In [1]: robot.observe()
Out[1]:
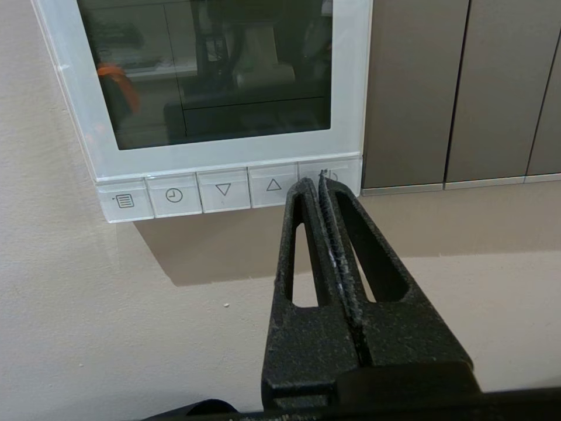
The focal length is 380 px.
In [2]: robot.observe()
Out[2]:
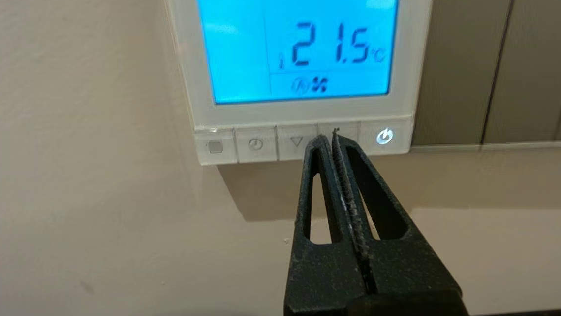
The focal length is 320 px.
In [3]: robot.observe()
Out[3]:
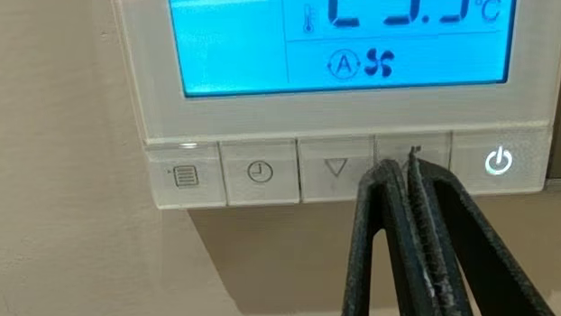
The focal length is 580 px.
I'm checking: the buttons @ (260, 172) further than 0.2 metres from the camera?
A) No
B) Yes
A) No
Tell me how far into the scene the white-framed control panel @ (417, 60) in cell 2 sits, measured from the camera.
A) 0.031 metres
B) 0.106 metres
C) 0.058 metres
B) 0.106 metres
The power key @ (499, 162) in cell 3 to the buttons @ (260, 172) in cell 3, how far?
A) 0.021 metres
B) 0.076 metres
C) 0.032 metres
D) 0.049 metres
D) 0.049 metres
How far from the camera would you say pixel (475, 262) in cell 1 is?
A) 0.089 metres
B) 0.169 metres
B) 0.169 metres
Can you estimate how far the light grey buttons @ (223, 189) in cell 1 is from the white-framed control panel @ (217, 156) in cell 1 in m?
0.011 metres
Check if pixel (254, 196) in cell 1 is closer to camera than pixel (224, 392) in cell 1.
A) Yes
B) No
A) Yes
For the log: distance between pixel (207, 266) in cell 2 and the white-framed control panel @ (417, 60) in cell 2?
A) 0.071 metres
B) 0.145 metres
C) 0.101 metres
B) 0.145 metres
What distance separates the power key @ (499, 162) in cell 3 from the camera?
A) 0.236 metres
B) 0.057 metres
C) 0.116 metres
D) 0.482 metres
C) 0.116 metres
